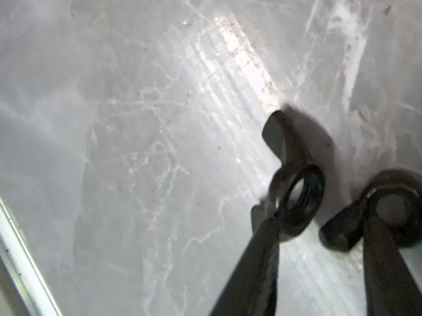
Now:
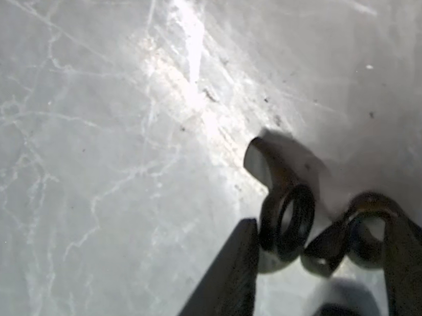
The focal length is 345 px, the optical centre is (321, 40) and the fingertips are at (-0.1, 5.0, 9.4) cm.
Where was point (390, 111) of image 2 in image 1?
out of view
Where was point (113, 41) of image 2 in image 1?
[265, 42]
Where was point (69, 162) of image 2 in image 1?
[202, 157]
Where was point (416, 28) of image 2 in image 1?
out of view
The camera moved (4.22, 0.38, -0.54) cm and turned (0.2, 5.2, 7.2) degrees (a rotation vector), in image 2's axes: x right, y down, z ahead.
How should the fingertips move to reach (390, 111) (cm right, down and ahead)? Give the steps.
In image 1: out of view, so can't triangulate
Depth by eye ≈ 10.5 cm
Right of the camera ≈ 2.1 cm
Down from the camera ≈ 2.0 cm
Offset = (right, down, depth) − fingertips = (2.1, 2.0, 10.5) − (-0.1, 5.0, 9.4) = (2.2, -3.0, 1.1) cm
Is that point where the fingertips would close? no
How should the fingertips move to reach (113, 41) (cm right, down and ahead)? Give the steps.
In image 1: (265, 42)
Lens distortion: small
Corrected for the turn = (265, 42) rotated by (-0.2, -5.2, -7.2) degrees = (233, 52)
Shift in x = 233 − 113 = 120 px
Pixels from centre = 233 − 321 = -88 px
Depth = (focal length × move right − pixels from centre × move ahead) / shift = (345 × 4.22 − (-88) × (-0.54)) / 120 = (1455.9 − 47.52) / 120 = 1408.38 / 120 = 11.7 cm
Right of the camera = (x − centre x) × depth / focal length = (113 − 321) × 11.7 / 345 = -7.1 cm
Down from the camera = (y − centre y) × depth / focal length = (41 − 40) × 11.7 / 345 = 0.0 cm
Offset = (right, down, depth) − fingertips = (-7.1, 0.0, 11.7) − (-0.1, 5.0, 9.4) = (-7.0, -5.0, 2.3) cm
Is that point where the fingertips would close? no
